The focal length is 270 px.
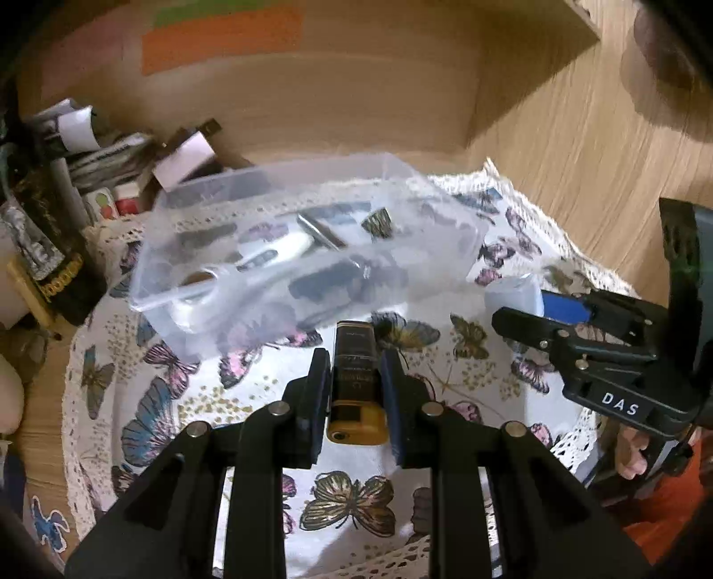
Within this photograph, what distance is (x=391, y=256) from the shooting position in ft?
0.59

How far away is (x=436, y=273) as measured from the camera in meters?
0.22

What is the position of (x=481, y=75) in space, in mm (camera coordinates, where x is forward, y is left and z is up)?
(339, -222, 378)

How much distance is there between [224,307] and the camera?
146mm

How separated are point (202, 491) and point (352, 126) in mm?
431

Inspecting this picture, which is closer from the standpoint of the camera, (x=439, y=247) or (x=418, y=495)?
(x=418, y=495)

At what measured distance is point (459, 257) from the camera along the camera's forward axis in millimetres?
217

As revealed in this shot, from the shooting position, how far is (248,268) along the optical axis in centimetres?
21.3

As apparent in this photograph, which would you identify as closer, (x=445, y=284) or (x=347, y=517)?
(x=347, y=517)

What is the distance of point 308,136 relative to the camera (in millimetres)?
348

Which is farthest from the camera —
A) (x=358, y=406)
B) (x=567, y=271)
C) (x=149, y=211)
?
(x=567, y=271)

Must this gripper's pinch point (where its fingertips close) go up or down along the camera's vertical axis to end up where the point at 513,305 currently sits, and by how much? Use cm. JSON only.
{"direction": "up", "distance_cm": 2.3}

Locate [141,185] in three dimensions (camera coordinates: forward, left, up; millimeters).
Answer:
(207, 227, 107)

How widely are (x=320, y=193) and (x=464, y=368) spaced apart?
266mm

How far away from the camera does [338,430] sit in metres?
0.09

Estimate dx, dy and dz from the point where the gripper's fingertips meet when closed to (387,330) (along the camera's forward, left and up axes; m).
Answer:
(0.082, -0.024, 0.001)

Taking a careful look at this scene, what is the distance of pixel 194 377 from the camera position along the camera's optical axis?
0.16 m

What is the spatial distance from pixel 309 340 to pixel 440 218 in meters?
0.17

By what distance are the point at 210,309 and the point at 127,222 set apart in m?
0.19

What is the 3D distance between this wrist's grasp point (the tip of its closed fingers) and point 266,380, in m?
0.08

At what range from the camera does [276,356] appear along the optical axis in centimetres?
18.5

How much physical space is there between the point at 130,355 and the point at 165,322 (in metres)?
0.09

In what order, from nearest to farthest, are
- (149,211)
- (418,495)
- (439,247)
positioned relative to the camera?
(418,495)
(439,247)
(149,211)

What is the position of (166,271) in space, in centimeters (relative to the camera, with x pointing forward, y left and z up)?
(19.8, 16.7, 1.4)

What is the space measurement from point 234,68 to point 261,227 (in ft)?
0.72

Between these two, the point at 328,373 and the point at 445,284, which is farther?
the point at 445,284

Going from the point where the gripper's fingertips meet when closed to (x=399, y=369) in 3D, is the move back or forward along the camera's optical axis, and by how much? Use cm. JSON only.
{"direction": "back", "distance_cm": 2.7}
